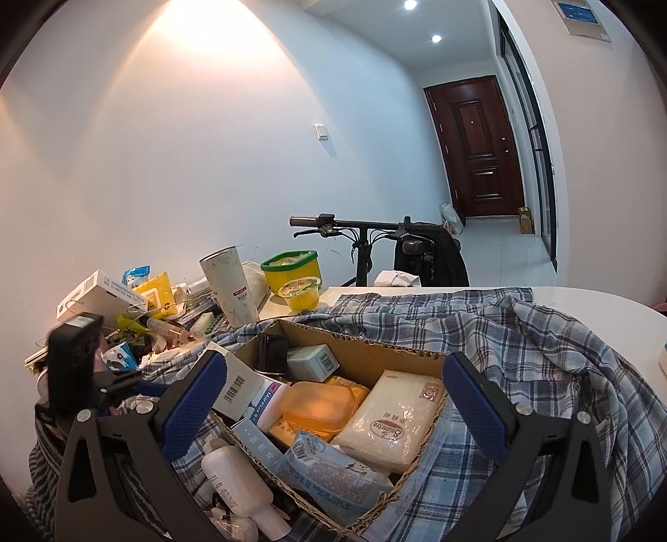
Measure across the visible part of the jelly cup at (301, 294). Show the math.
True size ≈ 7.0 cm
Endpoints: (283, 298), (318, 292)
Apparent size = √((318 - 283)² + (298 - 292)²) = 36 px
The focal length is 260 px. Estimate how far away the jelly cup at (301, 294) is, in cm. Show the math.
Distance from the camera = focal length × true size / apparent size = 260 × 7.0 / 36 = 50.6 cm
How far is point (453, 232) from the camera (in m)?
3.039
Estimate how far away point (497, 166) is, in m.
2.901
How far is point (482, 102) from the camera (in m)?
2.547
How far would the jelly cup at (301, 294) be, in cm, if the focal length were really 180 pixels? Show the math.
Distance from the camera = focal length × true size / apparent size = 180 × 7.0 / 36 = 35.0 cm
